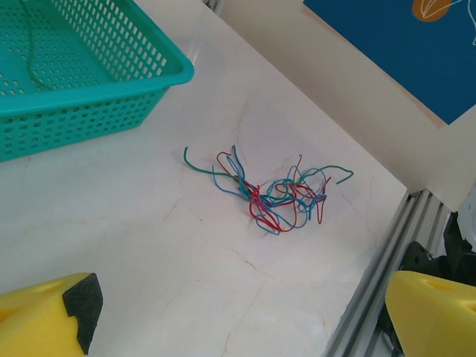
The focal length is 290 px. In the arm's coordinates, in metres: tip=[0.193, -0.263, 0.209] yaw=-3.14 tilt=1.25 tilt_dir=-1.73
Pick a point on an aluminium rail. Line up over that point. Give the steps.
Aluminium rail: pixel (387, 253)
Where the gripper would land: below the image
Gap right in the image ≈ 0.343 m
Gap up in the image ≈ 0.189 m
Image right, in the arm's axes = (cos(yaw), sin(yaw)) = (cos(-3.14), sin(-3.14)) = (-1.000, -0.002)
Image up, in the arm's axes = (-sin(yaw), cos(yaw)) = (0.002, -1.000)
Move = gap right × image right + gap up × image up = 0.343 × (-1.000, -0.002) + 0.189 × (0.002, -1.000) = (-0.343, -0.190) m
New position = tip + move = (0.193, -0.263) + (-0.343, -0.190) = (-0.150, -0.453) m
Length of the move = √((-0.343)² + (-0.190)²) = 0.392 m
Lined up before the move (within 0.02 m)? 0.392 ≥ 0.02, so no
